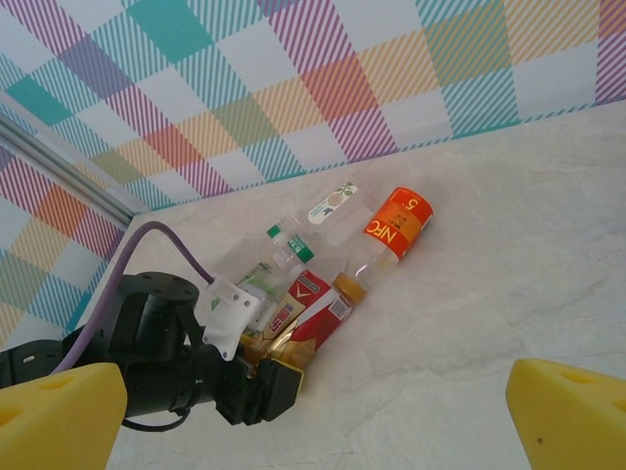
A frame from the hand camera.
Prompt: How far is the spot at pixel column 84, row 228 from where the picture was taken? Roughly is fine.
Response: 87cm

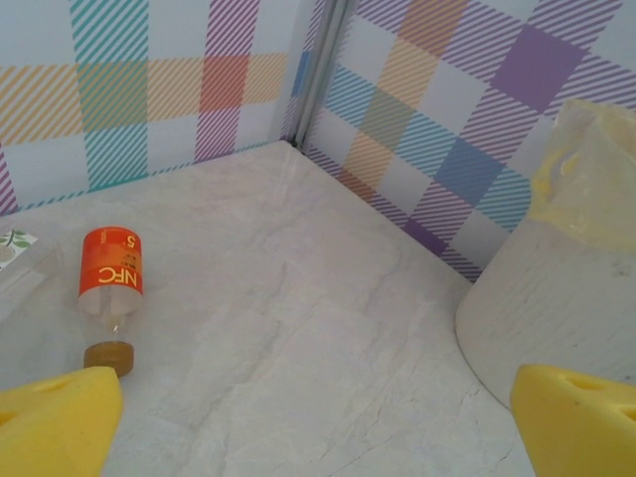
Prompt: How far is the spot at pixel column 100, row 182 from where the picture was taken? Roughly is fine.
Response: 55cm

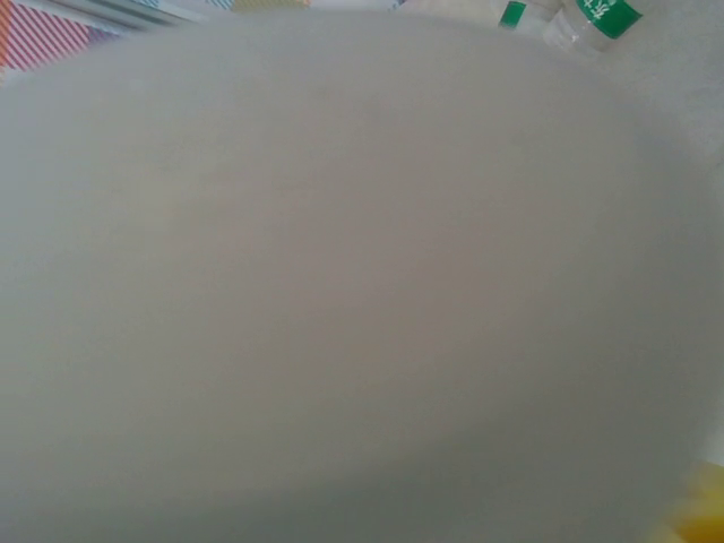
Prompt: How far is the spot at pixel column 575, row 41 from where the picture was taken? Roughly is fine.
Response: 29cm

